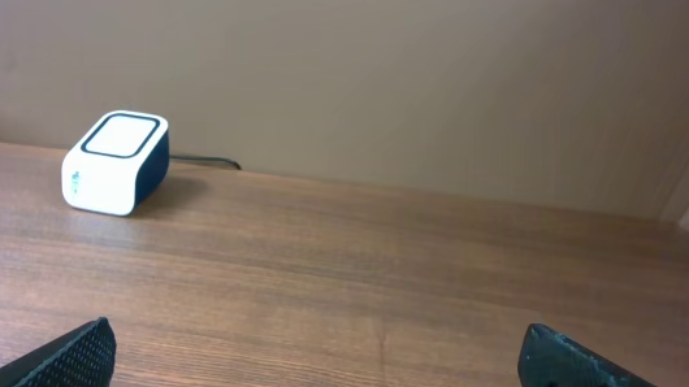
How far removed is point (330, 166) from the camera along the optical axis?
64.2 cm

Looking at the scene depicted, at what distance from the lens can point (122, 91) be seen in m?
0.58

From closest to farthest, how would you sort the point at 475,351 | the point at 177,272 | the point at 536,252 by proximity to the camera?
1. the point at 475,351
2. the point at 177,272
3. the point at 536,252

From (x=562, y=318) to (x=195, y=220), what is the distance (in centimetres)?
40.1

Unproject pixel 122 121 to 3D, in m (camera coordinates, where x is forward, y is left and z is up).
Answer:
(0.512, 0.280, 0.091)

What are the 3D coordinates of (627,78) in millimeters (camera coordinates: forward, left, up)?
(587, -380, 155)

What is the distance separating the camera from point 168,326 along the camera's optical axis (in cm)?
33.4

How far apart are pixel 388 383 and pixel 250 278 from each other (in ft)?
0.53

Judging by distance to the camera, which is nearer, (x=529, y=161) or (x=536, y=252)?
(x=536, y=252)

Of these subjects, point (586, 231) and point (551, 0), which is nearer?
point (551, 0)

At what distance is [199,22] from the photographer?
0.54 meters

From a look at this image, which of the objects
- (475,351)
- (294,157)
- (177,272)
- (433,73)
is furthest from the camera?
(294,157)

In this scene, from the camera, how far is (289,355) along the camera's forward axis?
0.33 meters

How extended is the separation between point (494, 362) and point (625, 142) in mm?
446

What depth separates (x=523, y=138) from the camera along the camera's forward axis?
62.3 centimetres

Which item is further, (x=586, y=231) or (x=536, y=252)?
(x=586, y=231)

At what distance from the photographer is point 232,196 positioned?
554mm

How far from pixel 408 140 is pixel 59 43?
1.674ft

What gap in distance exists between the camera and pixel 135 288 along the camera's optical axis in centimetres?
36.7

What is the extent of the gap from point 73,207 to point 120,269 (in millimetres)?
146

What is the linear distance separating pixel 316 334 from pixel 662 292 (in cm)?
40.2

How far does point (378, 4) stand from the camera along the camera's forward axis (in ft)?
1.77

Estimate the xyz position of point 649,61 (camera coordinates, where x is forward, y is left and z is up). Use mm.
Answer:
(578, -402, 175)
